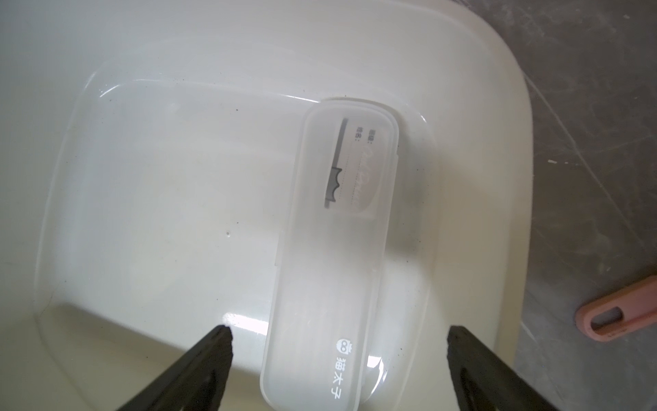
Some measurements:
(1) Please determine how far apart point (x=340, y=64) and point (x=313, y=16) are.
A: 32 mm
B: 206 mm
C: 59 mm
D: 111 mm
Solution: A
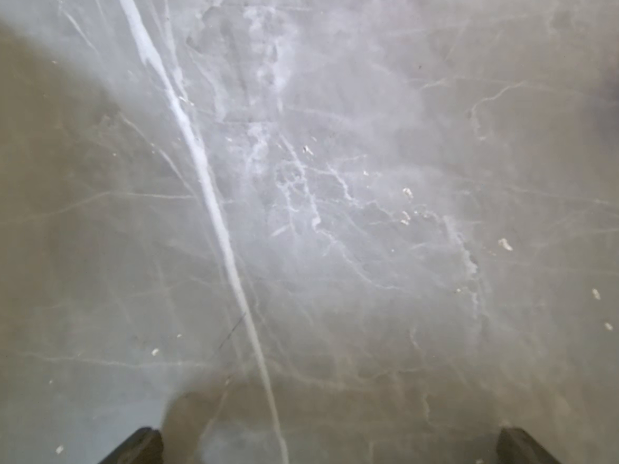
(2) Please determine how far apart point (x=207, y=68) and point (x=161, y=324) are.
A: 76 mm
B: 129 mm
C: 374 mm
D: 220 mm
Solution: A
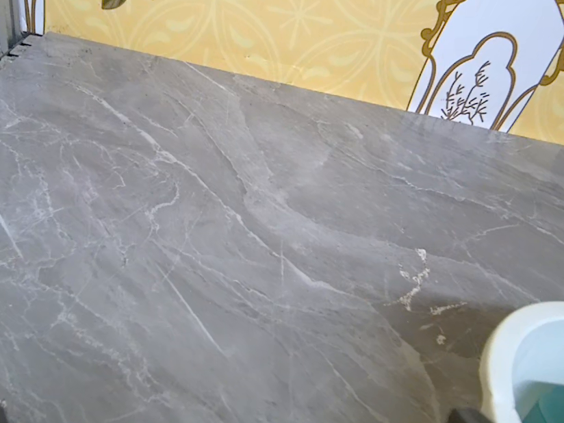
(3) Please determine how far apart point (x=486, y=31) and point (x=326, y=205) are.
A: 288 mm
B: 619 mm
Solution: A
